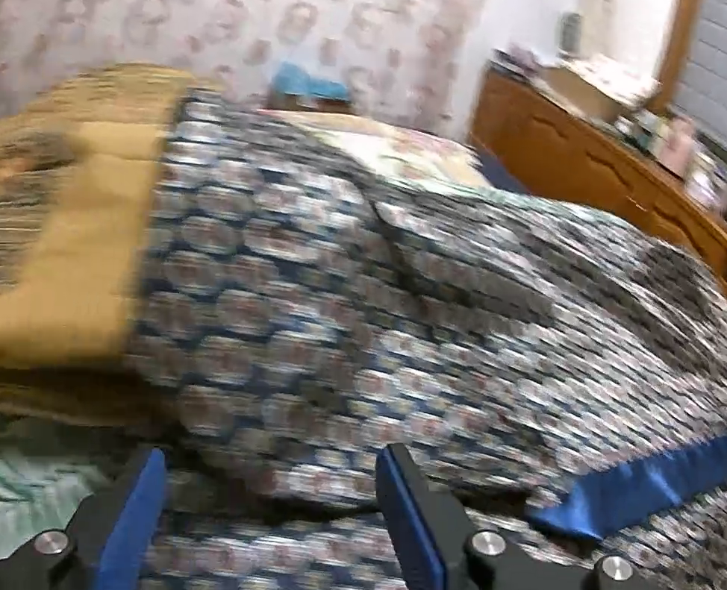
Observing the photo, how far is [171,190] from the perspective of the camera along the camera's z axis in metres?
0.165

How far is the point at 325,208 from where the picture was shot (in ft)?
0.658

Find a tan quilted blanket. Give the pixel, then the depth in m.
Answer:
(57,214), 0.181 m

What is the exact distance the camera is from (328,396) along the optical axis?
173 millimetres

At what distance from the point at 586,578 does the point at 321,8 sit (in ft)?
6.551

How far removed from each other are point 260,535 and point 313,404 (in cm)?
5.2

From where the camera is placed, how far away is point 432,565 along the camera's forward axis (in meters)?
0.072

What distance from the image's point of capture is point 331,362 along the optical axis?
0.174 metres

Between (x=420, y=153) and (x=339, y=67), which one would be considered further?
(x=339, y=67)

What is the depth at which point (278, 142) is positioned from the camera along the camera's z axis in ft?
0.718

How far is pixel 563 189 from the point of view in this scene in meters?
1.648

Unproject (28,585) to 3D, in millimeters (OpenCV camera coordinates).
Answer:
(-52, 46, 48)

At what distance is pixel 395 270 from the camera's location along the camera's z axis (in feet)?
0.752

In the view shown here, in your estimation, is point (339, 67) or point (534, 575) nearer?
point (534, 575)

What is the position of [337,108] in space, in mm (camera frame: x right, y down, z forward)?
(-77, -727, 1694)

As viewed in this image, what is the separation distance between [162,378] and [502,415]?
0.158 metres

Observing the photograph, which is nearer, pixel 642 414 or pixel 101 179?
pixel 101 179

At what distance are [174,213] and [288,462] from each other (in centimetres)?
10.2
